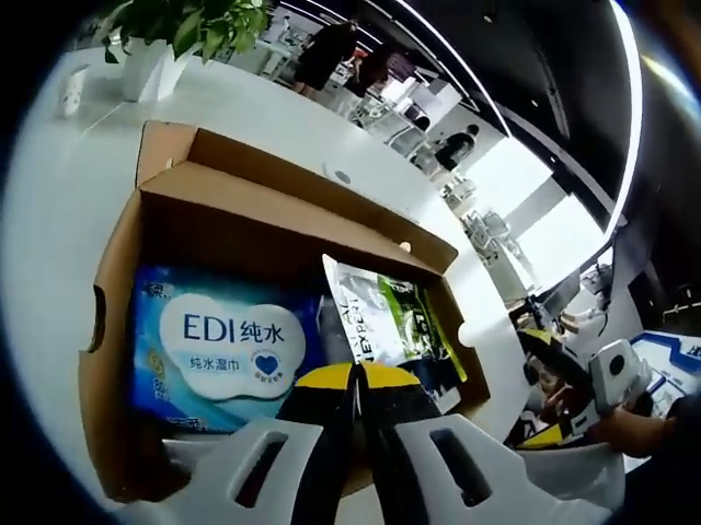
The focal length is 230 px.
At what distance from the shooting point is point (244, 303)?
15.6cm

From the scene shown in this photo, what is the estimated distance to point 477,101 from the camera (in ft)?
15.317

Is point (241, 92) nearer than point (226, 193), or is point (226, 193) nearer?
point (226, 193)

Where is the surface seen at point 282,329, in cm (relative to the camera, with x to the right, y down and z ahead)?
(-5.8, 5.3, 16.4)

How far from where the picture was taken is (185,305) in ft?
0.399

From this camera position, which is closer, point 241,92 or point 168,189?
point 168,189

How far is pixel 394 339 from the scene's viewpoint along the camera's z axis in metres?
0.167

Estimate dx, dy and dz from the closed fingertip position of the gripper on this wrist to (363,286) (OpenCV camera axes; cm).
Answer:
(0.6, -3.1, 5.2)

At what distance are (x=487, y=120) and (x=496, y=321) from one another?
22.343ft

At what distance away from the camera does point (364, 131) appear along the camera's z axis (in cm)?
91.4

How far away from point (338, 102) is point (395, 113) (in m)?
0.728

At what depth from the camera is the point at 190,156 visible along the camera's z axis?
19.1 cm

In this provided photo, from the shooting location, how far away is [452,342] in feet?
0.722

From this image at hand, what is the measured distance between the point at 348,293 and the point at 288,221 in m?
0.067

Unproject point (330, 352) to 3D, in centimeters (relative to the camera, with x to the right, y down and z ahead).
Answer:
(-2.2, 7.1, 16.8)

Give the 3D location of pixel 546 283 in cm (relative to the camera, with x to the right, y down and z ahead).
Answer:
(383.7, 48.1, 357.4)

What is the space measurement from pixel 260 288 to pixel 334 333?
69 millimetres

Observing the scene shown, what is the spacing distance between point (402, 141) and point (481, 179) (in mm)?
3294

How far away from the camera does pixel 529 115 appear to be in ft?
10.384

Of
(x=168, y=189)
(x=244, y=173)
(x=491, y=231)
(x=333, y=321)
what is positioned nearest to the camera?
(x=168, y=189)

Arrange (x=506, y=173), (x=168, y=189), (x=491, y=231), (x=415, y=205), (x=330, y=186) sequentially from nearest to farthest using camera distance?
(x=168, y=189)
(x=330, y=186)
(x=415, y=205)
(x=491, y=231)
(x=506, y=173)

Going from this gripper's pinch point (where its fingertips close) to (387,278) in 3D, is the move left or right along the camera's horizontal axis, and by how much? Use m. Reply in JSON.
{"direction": "right", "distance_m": 0.029}

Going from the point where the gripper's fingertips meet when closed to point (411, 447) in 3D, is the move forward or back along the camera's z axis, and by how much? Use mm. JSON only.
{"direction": "back", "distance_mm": 80}

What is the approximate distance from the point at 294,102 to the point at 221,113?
0.382m

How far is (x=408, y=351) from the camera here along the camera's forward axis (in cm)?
17.3

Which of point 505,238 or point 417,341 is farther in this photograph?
point 505,238

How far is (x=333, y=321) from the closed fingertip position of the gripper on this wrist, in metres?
0.053
